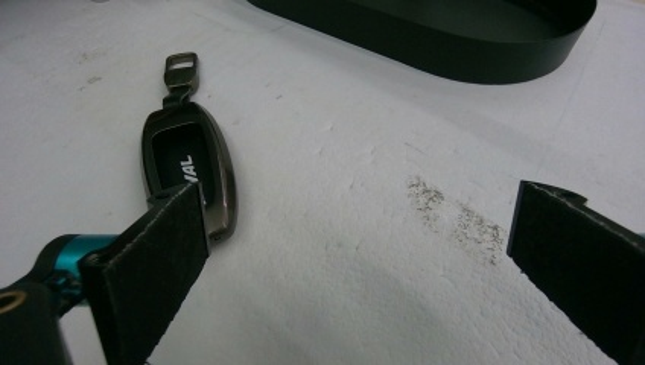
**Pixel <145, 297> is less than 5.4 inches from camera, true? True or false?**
True.

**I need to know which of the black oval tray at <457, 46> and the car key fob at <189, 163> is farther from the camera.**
The black oval tray.

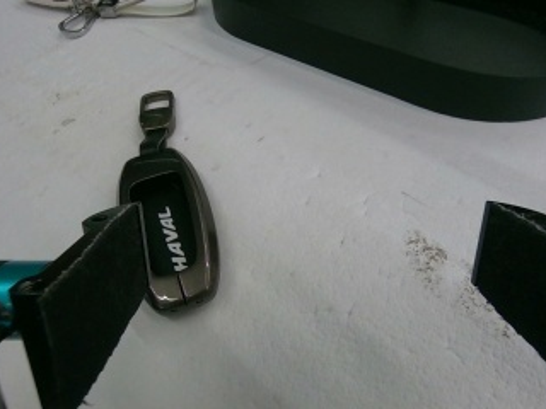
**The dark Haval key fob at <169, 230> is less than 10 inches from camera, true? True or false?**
True.

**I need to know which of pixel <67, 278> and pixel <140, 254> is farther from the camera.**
Pixel <140, 254>.

